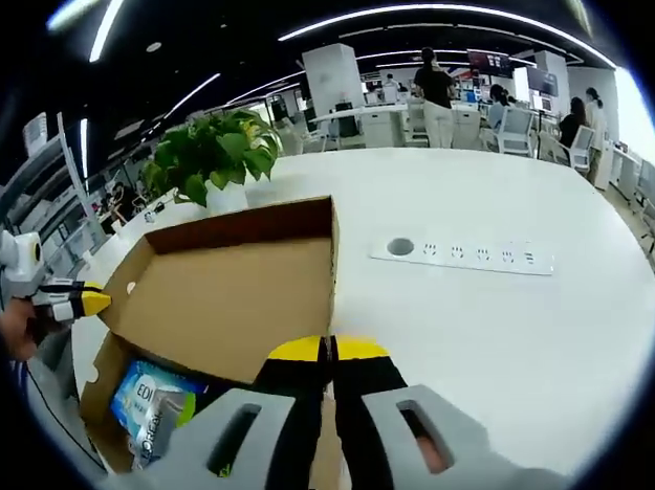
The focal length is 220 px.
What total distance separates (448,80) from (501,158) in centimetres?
185.9

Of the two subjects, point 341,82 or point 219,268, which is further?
point 341,82

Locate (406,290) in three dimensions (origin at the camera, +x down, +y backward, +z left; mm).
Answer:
(56, -255, -96)

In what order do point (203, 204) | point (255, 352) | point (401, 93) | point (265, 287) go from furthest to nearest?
point (401, 93)
point (203, 204)
point (265, 287)
point (255, 352)

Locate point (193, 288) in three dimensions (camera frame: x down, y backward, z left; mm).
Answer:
(48, -204, 145)

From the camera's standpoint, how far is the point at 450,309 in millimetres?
216

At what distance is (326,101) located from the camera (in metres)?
4.470

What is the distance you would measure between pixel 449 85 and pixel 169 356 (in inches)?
105.08

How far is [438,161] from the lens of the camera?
22.26 inches

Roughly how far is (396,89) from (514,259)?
523.5 cm

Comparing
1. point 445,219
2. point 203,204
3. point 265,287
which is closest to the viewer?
point 265,287

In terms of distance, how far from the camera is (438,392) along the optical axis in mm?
149

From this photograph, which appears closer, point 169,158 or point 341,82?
point 169,158

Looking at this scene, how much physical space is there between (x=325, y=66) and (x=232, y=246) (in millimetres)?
5600

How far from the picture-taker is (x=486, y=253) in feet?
0.852

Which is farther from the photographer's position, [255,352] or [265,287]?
[265,287]

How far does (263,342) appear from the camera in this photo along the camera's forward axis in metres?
0.147

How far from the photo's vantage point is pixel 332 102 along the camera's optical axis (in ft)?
14.554

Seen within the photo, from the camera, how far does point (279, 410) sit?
0.168 ft

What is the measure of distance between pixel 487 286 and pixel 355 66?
18.616ft

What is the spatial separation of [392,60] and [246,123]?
20.234 ft

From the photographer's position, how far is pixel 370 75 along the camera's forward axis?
4536 mm

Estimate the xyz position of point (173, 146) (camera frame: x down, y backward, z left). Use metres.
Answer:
(-0.206, -0.346, 0.324)
